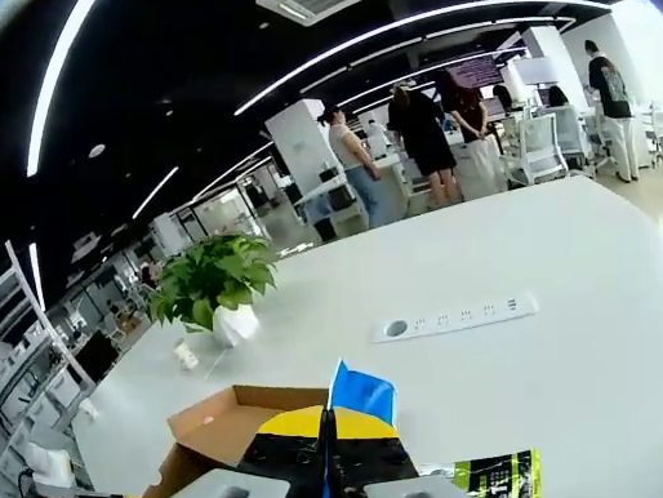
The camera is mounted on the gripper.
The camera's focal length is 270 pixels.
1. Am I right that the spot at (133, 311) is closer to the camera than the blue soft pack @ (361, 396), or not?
No.
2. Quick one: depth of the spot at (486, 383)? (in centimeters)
Measured from the camera, the spot at (486, 383) is 28.0 cm away.
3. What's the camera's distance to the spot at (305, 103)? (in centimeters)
Measured from the camera, the spot at (305, 103) is 503.4 cm away.
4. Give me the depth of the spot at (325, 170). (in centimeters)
From the lens, the spot at (325, 170) is about 539.5 cm away.
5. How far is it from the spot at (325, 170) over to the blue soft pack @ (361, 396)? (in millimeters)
As the crow flies, the spot at (325, 170) to the blue soft pack @ (361, 396) is 5532 mm.
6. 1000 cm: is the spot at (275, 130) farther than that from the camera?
No.
